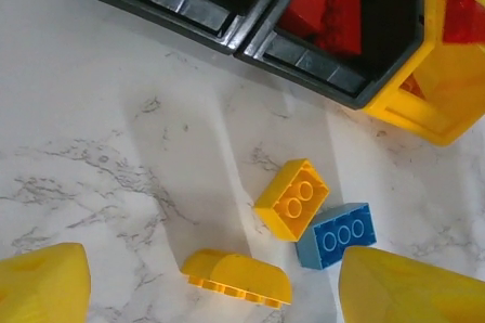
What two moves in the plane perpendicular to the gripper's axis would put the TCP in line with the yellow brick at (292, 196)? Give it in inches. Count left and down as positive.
[-2.0, 4.2]
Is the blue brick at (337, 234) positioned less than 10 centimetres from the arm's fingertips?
nope
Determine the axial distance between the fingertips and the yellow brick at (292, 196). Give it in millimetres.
162
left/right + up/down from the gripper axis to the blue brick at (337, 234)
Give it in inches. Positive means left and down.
[-3.4, 5.5]
